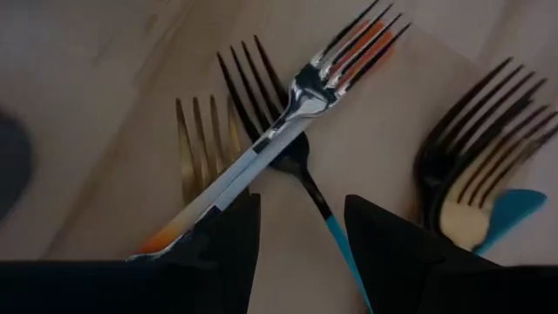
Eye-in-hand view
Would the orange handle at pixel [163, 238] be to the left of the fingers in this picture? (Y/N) Y
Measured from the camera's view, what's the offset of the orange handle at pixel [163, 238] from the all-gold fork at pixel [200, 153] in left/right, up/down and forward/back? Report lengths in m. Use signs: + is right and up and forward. [-0.011, -0.032, -0.011]
